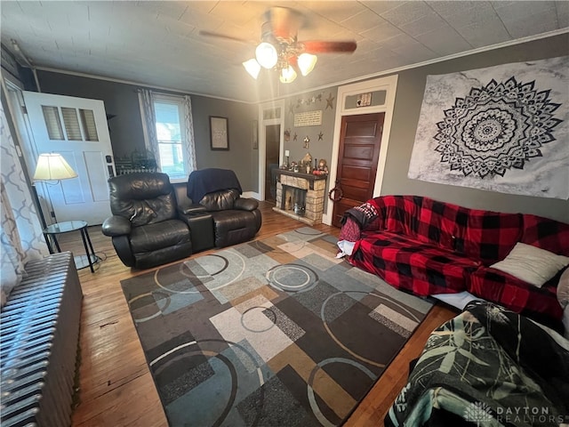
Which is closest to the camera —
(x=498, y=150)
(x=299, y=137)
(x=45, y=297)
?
(x=45, y=297)

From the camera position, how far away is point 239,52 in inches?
93.4

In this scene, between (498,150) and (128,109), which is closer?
(498,150)

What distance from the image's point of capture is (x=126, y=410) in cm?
118

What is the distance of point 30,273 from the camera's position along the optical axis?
1.52m

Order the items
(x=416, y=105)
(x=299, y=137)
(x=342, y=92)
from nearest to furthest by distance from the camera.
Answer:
(x=416, y=105) → (x=342, y=92) → (x=299, y=137)

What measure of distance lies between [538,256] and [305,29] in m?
2.72

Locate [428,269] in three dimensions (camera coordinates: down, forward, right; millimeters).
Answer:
(523, 2033, 1331)

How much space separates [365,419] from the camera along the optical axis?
3.85 feet

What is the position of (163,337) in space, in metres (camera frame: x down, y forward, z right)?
(0.91, 1.61, -0.89)

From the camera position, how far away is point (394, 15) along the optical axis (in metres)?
1.64

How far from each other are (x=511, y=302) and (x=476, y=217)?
3.14 ft

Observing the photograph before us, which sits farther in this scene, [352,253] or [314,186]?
[314,186]

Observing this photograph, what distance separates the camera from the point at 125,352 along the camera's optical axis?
150cm

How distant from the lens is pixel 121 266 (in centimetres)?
250

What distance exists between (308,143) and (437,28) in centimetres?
248

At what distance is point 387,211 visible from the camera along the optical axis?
9.39 feet

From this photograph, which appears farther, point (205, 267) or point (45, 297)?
point (205, 267)

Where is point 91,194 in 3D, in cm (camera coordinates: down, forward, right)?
(-31, 351, -309)

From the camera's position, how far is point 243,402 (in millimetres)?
1220

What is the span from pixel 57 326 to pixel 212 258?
1.61 meters

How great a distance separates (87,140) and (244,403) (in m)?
4.16

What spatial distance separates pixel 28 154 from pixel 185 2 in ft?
10.3
